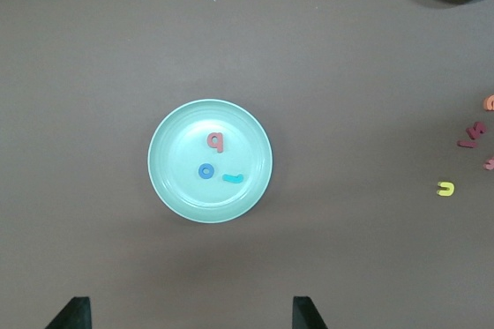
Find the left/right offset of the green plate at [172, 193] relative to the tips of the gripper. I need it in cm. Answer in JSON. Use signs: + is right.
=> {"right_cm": -5.9}
